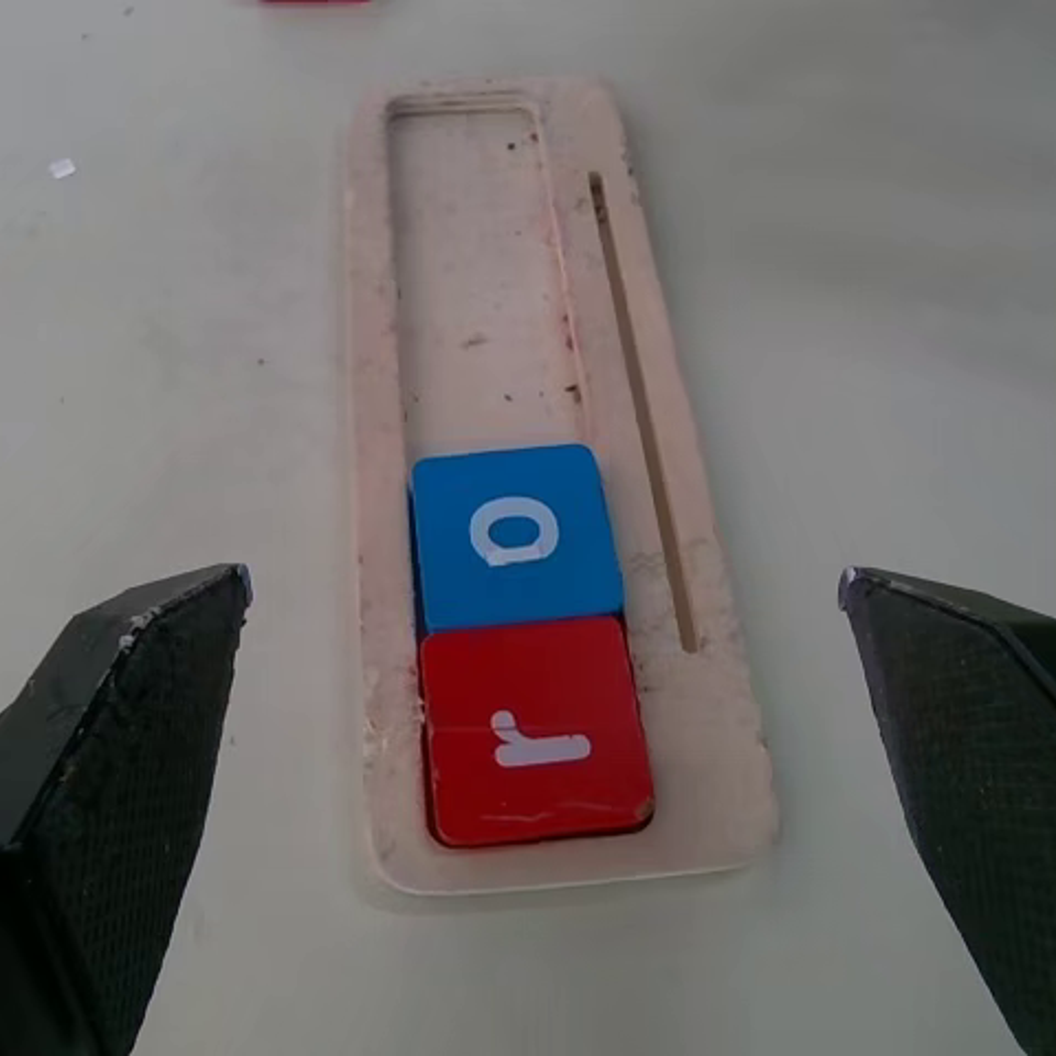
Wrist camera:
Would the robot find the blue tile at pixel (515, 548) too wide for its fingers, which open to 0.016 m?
yes
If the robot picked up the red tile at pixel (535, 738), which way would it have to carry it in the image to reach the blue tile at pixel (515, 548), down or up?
up
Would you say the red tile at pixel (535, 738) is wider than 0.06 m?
no
